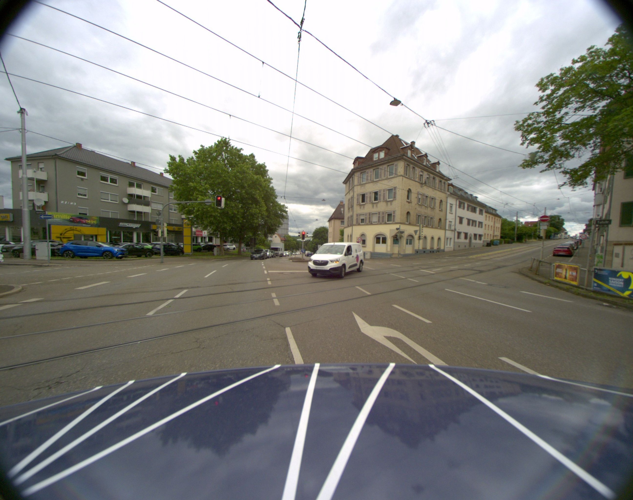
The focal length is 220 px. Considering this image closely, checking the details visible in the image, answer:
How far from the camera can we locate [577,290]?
986 centimetres

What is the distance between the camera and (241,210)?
29761mm

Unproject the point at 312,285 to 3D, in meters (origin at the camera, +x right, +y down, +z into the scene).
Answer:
(-0.22, 1.45, 9.94)

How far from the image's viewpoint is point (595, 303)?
8.19 meters

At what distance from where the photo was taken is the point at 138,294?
298 inches

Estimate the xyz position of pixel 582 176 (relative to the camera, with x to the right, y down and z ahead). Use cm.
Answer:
(1366, -393, 1146)

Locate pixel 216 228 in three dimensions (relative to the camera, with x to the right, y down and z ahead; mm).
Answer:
(-15912, -3714, 35032)

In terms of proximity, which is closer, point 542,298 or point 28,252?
point 542,298

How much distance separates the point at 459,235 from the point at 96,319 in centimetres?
4856

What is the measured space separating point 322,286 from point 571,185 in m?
16.5

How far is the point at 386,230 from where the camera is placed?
30551 millimetres

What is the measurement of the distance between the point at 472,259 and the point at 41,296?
33.1 meters

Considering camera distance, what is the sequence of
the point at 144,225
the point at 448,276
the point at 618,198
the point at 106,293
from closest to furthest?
the point at 106,293, the point at 448,276, the point at 618,198, the point at 144,225

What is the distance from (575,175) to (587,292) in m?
8.31

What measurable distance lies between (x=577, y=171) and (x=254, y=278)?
64.0ft

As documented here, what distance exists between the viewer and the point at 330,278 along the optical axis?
1172 centimetres

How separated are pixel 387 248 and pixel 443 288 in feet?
70.5

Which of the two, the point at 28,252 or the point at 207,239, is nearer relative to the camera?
the point at 28,252

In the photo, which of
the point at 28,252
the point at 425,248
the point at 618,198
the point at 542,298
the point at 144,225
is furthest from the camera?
the point at 144,225

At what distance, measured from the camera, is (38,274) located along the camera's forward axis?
12.1 m

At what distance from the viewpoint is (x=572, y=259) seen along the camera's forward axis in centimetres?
2683

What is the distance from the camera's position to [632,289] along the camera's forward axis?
756 cm

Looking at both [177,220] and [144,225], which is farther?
[177,220]
